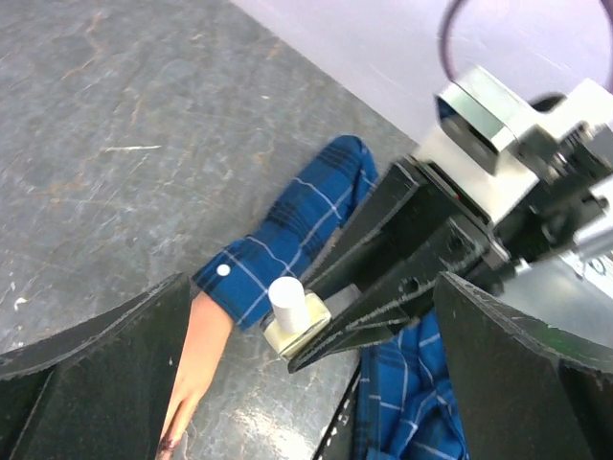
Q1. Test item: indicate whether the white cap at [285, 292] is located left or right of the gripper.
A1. left

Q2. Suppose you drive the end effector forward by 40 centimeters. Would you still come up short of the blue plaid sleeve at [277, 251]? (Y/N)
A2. N.

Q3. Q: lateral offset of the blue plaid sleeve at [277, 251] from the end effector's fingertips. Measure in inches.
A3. 1.8 left

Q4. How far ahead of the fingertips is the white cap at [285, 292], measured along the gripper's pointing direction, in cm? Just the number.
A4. 1.9

